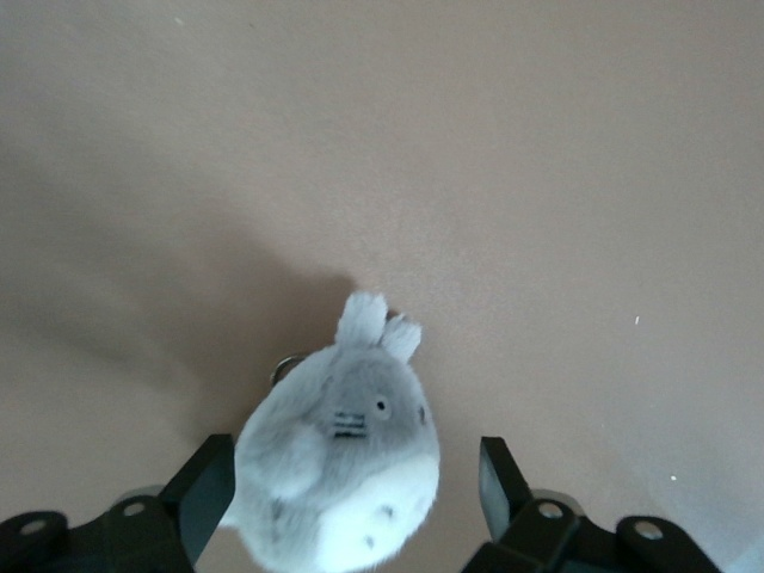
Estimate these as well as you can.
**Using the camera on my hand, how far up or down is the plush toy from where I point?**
9 millimetres up

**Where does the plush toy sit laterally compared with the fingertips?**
5 millimetres to the left

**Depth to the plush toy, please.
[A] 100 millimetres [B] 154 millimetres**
B

